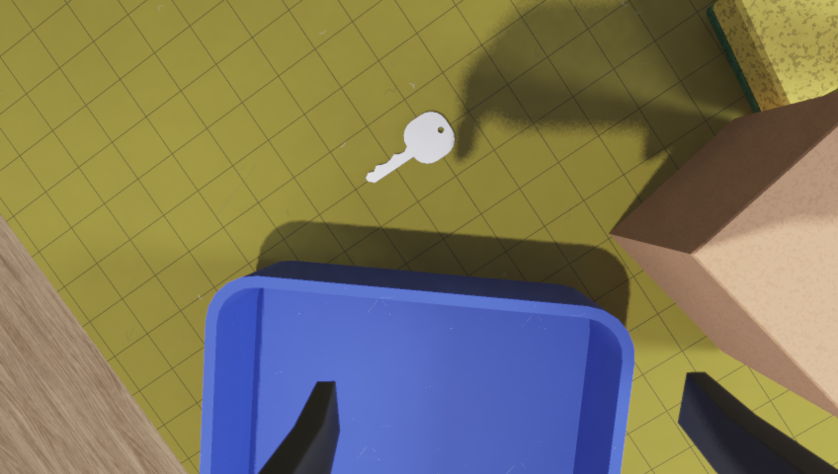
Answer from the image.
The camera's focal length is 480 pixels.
Input: In the left-right direction, how far is the box at 755,244 from the fingers, in centimeters? Round it. Answer in JSON. Count left as positive.
Output: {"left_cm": -11}
Input: In the left-right direction, how far is pixel 396,134 from the fingers, in centimeters? Round it. Answer in JSON. Use signs: + is left.
Output: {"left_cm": 4}
Input: In the left-right direction, how far is the key from the fingers, in centimeters? Round it. Answer in JSON. Use signs: + is left.
Output: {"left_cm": 2}
Input: In the left-right direction, how far is pixel 402,465 from the fingers, in centimeters? Round it. Answer in JSON. Positive means left.
Output: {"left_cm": 3}
Input: In the left-right direction, how far is pixel 681,312 from the fingers, in centimeters? Round it. Answer in JSON. Count left as positive.
Output: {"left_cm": -14}
Input: In this picture, how far from the camera is the bin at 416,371, in centimeters? Round it. Answer in JSON.
Output: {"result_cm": 30}
Input: Please say whether the bin lies to the right of the robot's hand. Answer in JSON.
Output: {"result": false}
Input: How far ahead of your fingertips is the key, counting only the way the gripper faces, in centimeters? Round it. Answer in JSON.
Output: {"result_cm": 18}
